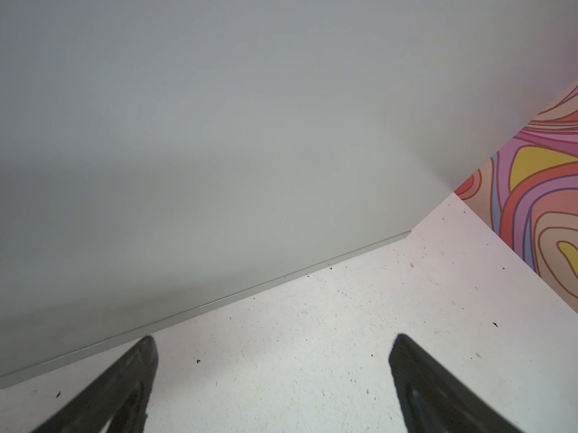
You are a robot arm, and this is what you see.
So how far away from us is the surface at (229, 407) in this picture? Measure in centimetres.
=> Close to 22.4 cm.
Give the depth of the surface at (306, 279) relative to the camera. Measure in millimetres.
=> 335 mm, roughly.
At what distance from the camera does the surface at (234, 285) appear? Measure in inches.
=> Its depth is about 9.7 in.
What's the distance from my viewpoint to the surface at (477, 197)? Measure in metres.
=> Looks like 0.668 m.
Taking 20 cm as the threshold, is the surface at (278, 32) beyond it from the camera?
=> No
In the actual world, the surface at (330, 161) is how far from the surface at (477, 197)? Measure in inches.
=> Roughly 27.2 in in a straight line.
